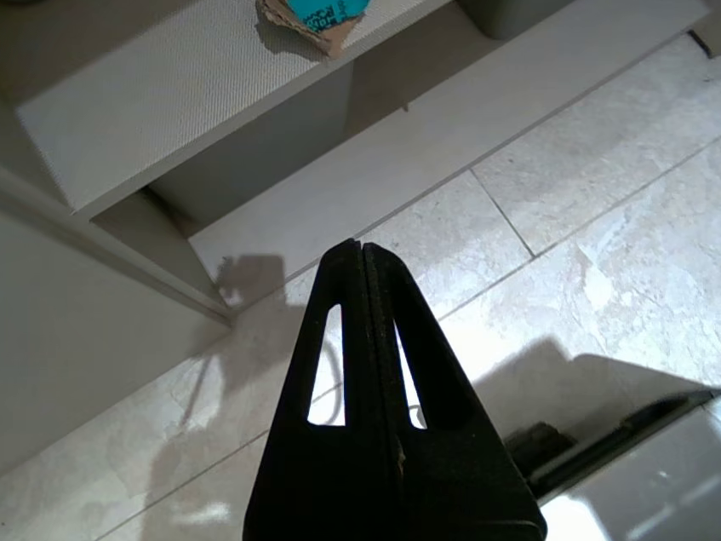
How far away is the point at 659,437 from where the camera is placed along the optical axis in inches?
17.39

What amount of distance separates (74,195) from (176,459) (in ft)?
1.532

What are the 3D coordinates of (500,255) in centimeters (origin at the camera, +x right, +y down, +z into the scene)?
(18.1, -1.9, 73.8)

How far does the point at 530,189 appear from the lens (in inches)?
30.00

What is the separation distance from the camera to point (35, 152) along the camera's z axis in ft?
0.881

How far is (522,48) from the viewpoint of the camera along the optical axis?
76.8cm

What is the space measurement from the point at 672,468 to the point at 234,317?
473mm

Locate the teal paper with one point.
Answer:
(316,4)

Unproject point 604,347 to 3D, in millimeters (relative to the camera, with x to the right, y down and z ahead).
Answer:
(300, 95, 705)

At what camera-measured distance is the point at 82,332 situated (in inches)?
15.16

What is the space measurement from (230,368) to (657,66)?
0.699 meters

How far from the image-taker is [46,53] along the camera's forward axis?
28.8 cm

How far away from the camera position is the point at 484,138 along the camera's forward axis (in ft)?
2.434

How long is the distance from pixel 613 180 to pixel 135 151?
2.162 ft

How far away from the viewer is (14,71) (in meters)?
0.284
